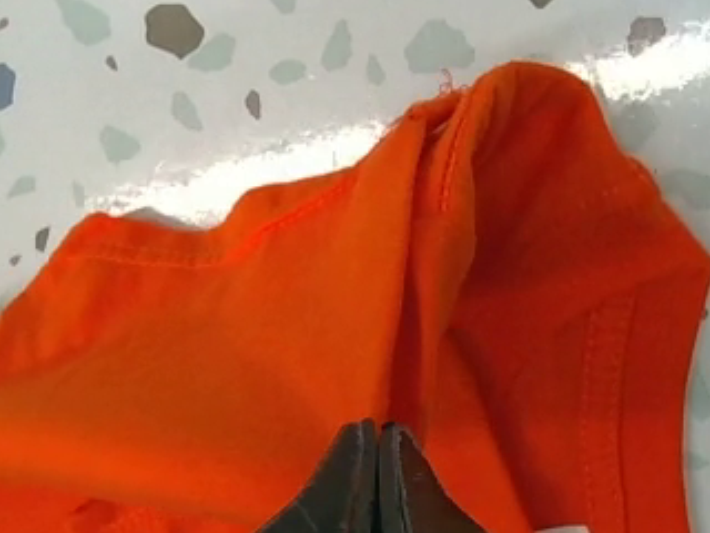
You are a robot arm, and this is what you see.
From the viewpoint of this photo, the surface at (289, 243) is 10.3 inches away.
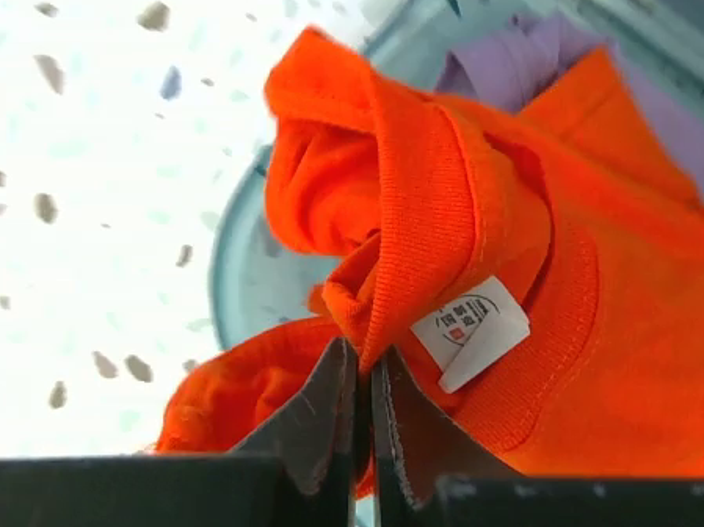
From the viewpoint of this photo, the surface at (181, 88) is 13.8 inches away.
